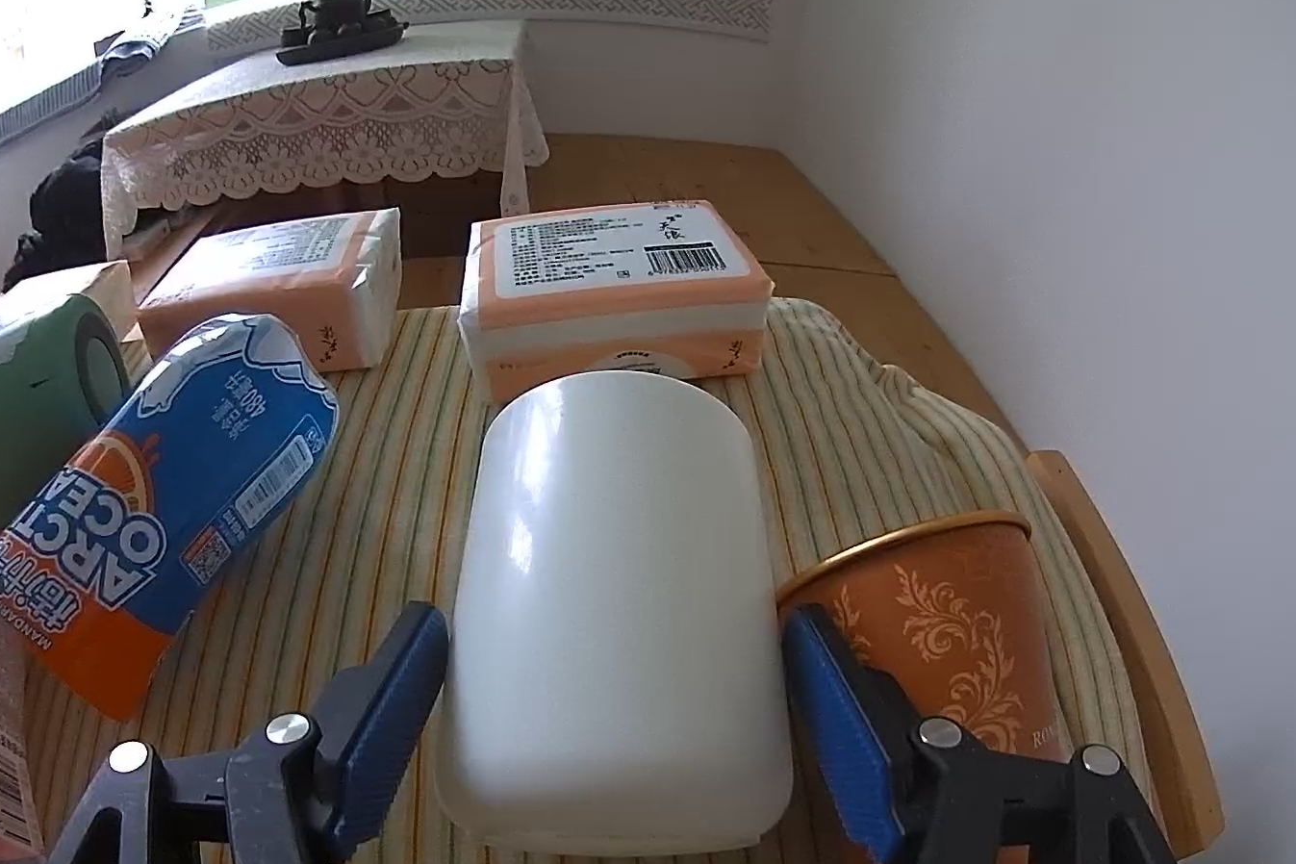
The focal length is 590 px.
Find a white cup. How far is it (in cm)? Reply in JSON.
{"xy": [615, 636], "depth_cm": 9.3}
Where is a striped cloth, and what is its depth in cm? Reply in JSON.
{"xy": [378, 463], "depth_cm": 20.5}
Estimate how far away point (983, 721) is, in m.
0.09
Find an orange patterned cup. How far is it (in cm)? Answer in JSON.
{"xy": [947, 654], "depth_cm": 9.7}
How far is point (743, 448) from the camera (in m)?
0.14
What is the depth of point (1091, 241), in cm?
54.5
